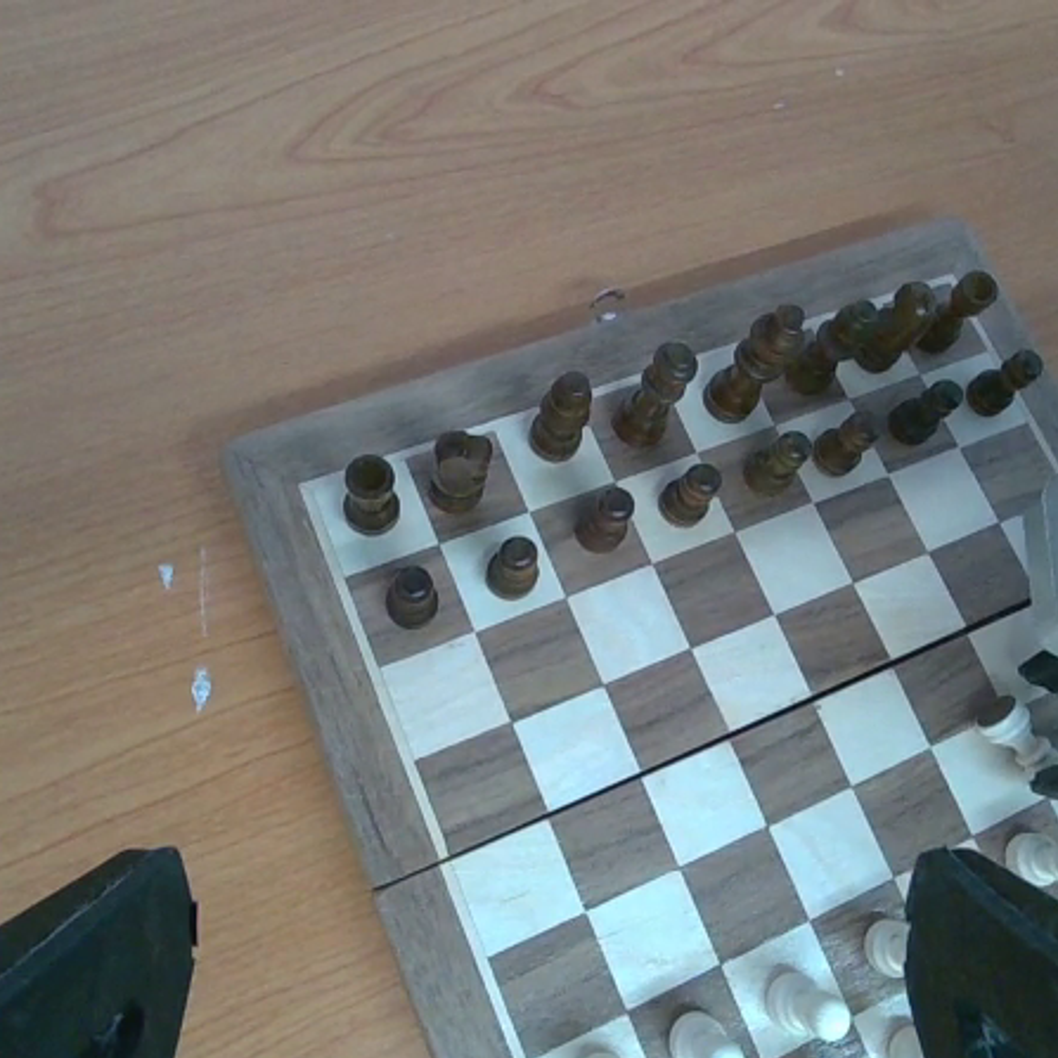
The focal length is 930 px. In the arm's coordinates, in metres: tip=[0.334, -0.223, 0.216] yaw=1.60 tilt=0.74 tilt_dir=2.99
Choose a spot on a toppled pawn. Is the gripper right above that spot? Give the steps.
Toppled pawn: at (685, 498)
Spot straight below the gripper: (448, 867)
Error right in the picture ≈ 0.068 m
Error up in the picture ≈ 0.109 m
Picture right, in the arm's axes = (cos(yaw), sin(yaw)) = (cos(1.60), sin(1.60)) = (-0.029, 1.000)
Picture up, in the arm's axes = (-sin(yaw), cos(yaw)) = (-1.000, -0.029)
Move = error right × picture right + error up × picture up = 0.068 × (-0.029, 1.000) + 0.109 × (-1.000, -0.029) = (-0.111, 0.065) m
Target = tip + move = (0.334, -0.223) + (-0.111, 0.065) = (0.223, -0.158) m
Distance to move = √((-0.111)² + 0.065²) = 0.129 m
Lined up (within 0.02 m)? 0.129 ≥ 0.02, so no
